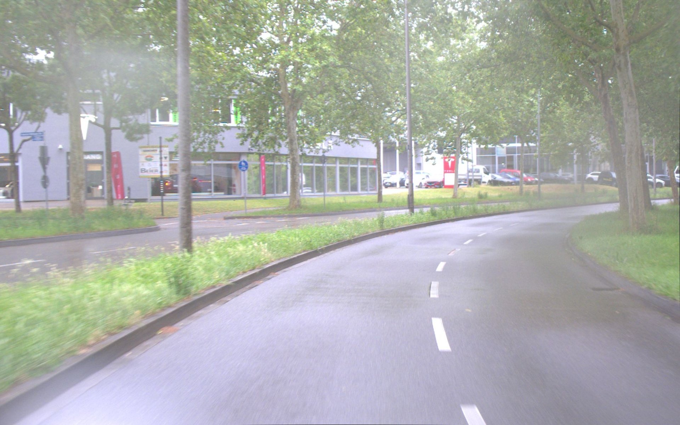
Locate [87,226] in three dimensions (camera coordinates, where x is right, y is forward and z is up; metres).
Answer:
(-7.43, 35.97, -0.53)

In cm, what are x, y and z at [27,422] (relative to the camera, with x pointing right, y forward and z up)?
(-203, 794, -139)

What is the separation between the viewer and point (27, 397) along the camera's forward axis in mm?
8153

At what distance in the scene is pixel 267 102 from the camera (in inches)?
2678

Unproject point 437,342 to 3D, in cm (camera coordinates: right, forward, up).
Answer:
(104, 1267, -140)

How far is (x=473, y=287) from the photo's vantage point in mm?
19944

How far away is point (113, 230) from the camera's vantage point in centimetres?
3781

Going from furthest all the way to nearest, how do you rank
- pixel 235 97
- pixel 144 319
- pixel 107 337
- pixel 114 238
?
pixel 235 97, pixel 114 238, pixel 144 319, pixel 107 337

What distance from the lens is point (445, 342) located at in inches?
499

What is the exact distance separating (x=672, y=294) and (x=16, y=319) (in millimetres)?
10021

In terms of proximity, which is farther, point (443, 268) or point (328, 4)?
point (328, 4)

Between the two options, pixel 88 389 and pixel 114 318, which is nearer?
pixel 88 389

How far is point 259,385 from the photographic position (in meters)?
9.79

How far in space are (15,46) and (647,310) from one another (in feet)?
98.4

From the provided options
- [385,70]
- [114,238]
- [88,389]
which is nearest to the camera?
[88,389]

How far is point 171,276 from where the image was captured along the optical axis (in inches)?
653

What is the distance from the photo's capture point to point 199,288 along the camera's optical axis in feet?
49.9

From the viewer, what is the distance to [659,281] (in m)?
18.8

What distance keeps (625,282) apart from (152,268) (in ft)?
26.9

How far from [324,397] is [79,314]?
11.2ft

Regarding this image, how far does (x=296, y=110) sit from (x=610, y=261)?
41653mm

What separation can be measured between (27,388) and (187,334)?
449 cm

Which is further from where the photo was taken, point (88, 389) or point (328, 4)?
point (328, 4)
